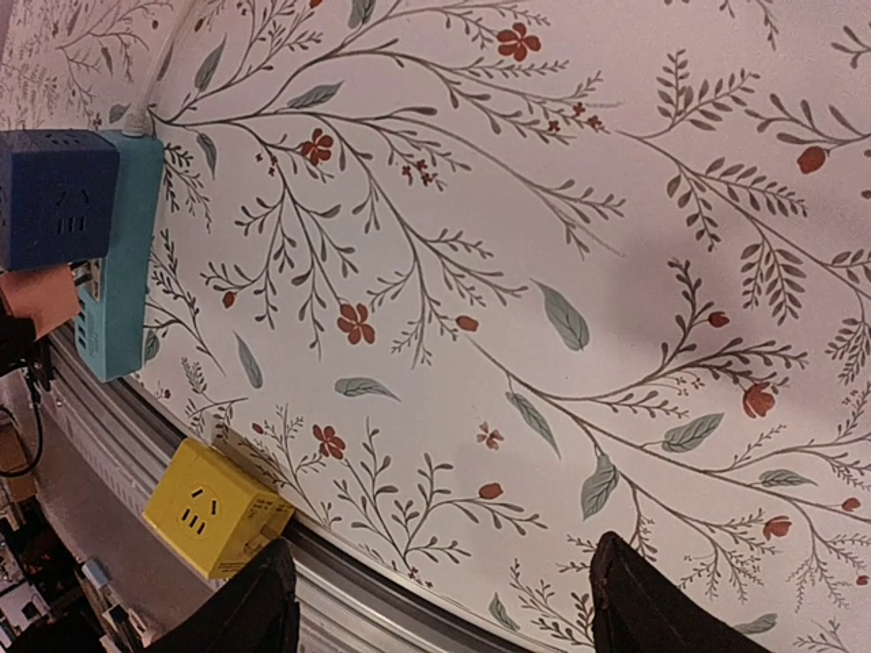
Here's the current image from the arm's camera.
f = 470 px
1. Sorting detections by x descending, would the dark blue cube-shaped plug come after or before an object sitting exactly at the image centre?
after
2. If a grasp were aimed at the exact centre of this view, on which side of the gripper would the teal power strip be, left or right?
left
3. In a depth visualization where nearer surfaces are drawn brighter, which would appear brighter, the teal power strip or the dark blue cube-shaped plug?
the dark blue cube-shaped plug
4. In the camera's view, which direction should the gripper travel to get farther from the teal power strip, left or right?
right
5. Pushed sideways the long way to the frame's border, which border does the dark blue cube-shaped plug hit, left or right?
right
